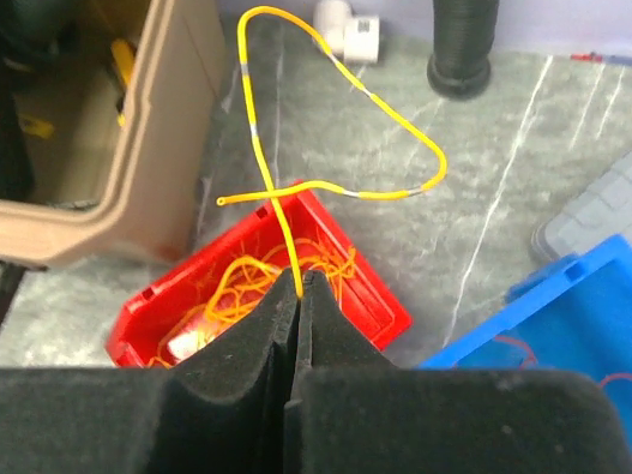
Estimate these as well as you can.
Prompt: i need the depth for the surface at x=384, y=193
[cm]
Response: The z-distance from the camera to the surface at x=384, y=193 is 43 centimetres.

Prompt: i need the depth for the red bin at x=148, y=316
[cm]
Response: The z-distance from the camera to the red bin at x=148, y=316 is 35 centimetres.

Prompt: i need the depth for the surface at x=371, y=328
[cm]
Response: The z-distance from the camera to the surface at x=371, y=328 is 38 centimetres.

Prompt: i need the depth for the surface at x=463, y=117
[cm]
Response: The z-distance from the camera to the surface at x=463, y=117 is 44 centimetres.

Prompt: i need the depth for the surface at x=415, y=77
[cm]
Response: The z-distance from the camera to the surface at x=415, y=77 is 45 centimetres.

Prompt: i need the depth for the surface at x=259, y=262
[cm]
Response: The z-distance from the camera to the surface at x=259, y=262 is 38 centimetres.

